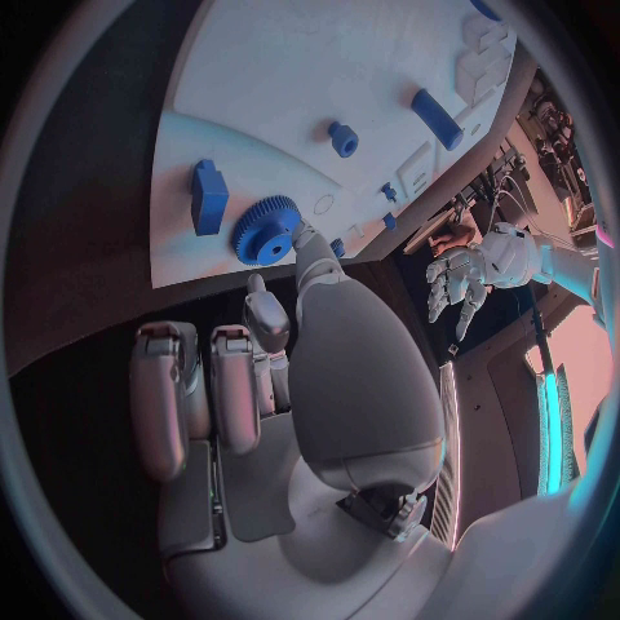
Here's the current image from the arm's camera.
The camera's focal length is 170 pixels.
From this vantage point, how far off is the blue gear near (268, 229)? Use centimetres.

It's 12.5 centimetres away.

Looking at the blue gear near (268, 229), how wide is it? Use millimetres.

I'd estimate 58 millimetres.

